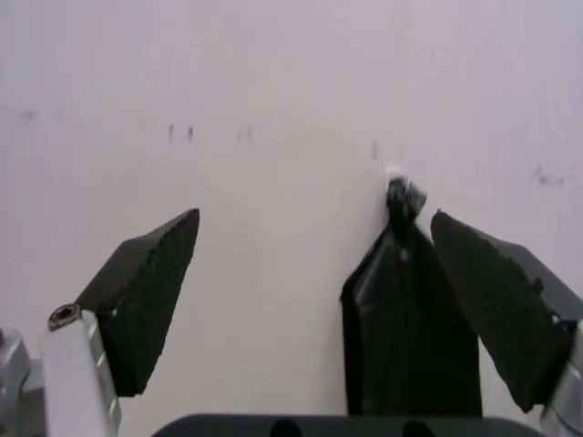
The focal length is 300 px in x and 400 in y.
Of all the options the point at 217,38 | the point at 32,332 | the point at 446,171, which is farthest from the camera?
the point at 446,171

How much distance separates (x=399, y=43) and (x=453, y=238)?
2.213 ft

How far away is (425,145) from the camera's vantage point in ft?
2.260

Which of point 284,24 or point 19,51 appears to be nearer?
point 19,51

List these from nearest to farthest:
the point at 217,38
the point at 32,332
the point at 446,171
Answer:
the point at 32,332 → the point at 217,38 → the point at 446,171

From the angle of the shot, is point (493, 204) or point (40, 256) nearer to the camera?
point (40, 256)

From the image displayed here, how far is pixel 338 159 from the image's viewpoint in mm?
599

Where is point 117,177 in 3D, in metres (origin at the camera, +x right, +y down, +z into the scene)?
(-0.264, -0.051, 0.451)

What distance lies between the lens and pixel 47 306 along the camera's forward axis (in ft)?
1.340

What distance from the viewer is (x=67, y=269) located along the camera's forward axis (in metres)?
0.419

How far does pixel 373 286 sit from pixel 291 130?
0.267m

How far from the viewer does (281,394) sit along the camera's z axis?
517 mm

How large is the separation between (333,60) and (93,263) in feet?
1.685

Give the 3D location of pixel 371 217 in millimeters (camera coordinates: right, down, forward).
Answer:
(169, -6, 617)

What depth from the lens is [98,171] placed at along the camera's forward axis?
44.2 cm

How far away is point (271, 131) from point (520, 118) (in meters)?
0.752

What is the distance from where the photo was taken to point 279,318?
527mm

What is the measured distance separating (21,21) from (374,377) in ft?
2.254

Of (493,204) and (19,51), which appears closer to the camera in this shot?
(19,51)

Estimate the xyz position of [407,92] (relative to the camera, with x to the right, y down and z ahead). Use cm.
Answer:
(27.1, -22.3, 68.0)

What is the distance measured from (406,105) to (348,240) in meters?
0.286

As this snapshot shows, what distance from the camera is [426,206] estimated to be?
0.674 meters

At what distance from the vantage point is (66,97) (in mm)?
432
